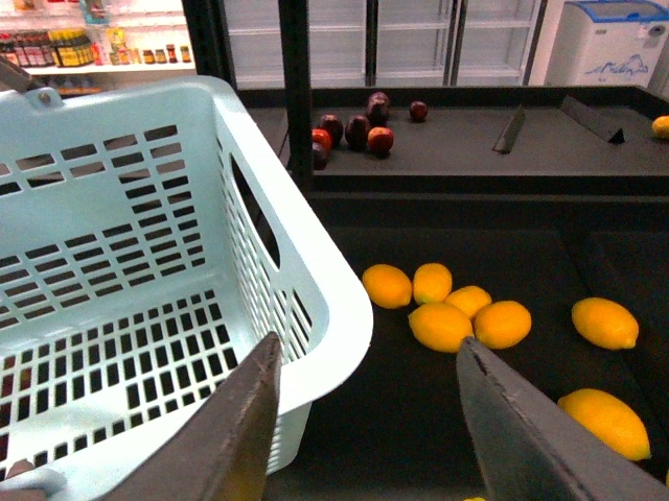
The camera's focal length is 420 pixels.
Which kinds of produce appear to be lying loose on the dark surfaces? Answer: Yellow lemon-like fruits and dark red fruits or vegetables
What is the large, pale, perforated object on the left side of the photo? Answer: A plastic basket or crate
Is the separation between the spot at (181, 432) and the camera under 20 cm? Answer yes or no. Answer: yes
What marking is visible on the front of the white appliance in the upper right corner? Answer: A blue graphic
